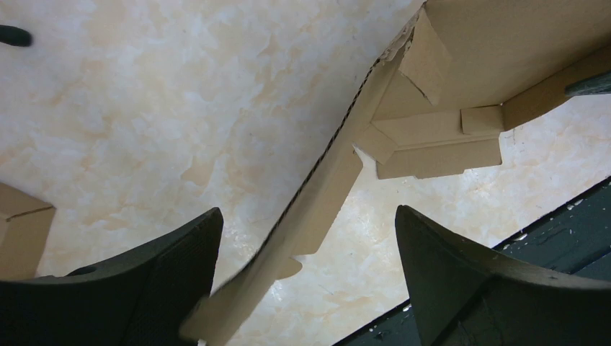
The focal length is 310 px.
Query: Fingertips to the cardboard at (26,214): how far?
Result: about 326 millimetres
